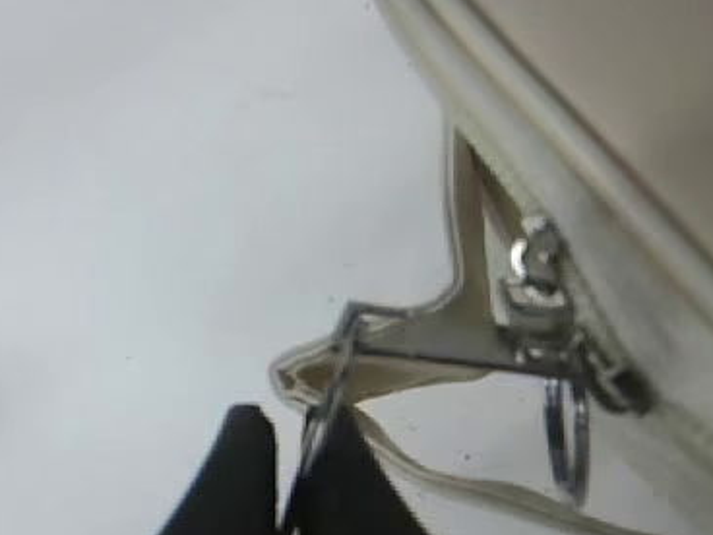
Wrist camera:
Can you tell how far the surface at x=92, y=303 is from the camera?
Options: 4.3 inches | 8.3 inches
8.3 inches
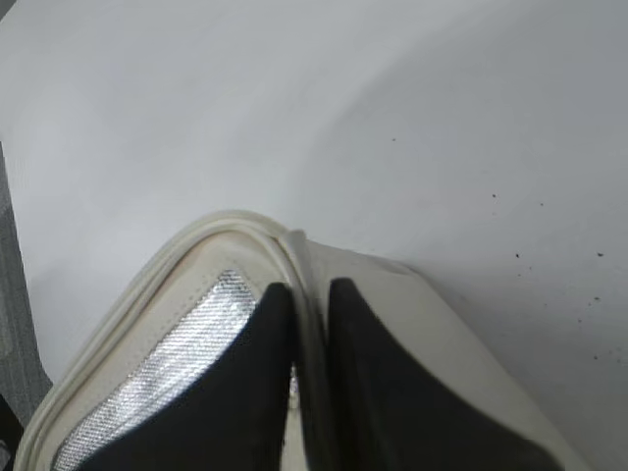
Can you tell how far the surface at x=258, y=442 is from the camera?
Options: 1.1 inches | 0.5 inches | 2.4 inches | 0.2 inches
2.4 inches
